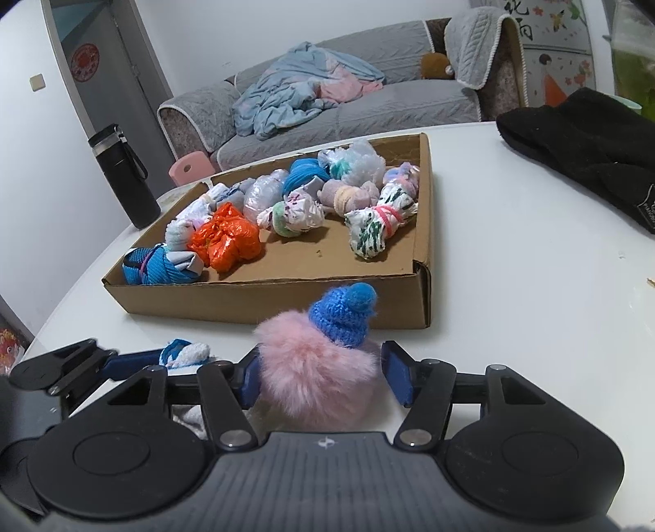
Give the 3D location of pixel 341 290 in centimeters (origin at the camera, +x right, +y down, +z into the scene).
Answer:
(0.7, 0.4, 12.4)

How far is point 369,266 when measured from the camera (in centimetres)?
22.0

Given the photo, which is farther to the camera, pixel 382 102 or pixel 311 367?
pixel 382 102

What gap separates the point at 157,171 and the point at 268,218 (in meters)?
2.118

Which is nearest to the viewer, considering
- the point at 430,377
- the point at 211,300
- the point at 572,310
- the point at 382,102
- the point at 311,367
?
the point at 430,377

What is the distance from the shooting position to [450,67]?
1073 mm

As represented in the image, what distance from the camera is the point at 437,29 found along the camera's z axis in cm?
108.2

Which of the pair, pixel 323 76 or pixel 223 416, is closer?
pixel 223 416

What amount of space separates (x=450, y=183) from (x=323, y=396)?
259 mm

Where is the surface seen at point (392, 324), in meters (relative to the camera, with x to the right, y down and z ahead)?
(0.039, 0.026, 0.172)

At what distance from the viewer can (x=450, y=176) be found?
11.67 inches

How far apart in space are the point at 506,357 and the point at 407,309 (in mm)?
61

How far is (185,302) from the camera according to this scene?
0.722 feet

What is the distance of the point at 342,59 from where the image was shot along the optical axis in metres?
1.285

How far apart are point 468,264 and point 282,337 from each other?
0.462 feet

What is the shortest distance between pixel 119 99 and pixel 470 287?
238.0 cm

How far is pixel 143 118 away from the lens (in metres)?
1.630

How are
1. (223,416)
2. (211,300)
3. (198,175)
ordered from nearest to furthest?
(223,416) < (211,300) < (198,175)

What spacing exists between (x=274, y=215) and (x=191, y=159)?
114.3cm

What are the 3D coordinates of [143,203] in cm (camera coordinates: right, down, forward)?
(-34.5, -14.7, 49.6)

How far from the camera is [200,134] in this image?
1215mm

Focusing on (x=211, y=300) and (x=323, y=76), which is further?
(x=323, y=76)

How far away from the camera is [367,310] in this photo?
0.119 m
